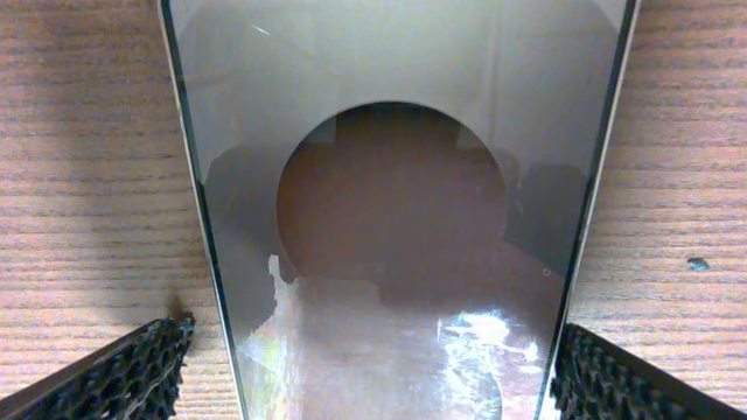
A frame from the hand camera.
### Along the gripper frame's vertical axis, how far is the glossy phone located at (397, 175) from where the gripper points?
4.4 cm up.

### What distance is the glossy phone located at (397, 175) from the camera at?
It's about 7.8 cm away.

